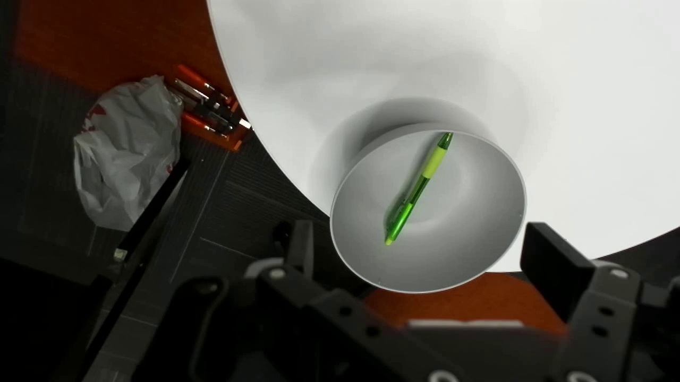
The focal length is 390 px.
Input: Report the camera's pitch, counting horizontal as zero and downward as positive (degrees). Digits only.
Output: 61
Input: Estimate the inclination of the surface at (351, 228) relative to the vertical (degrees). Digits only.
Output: 27
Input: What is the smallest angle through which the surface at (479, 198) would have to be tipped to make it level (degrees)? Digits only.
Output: 54
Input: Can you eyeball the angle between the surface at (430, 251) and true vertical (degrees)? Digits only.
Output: 30
